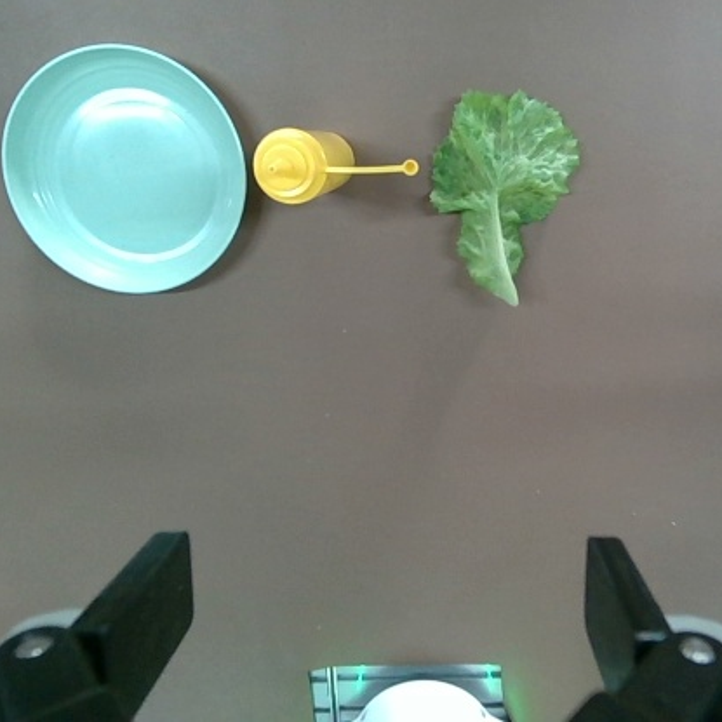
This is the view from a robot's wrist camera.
From the end effector fingertips to the yellow bottle it is 0.303 m.
The side of the gripper that the green lettuce leaf is on is the right.
Measured in the wrist cam image, the green lettuce leaf's vertical distance from the end effector's aim line is 0.133 m up.
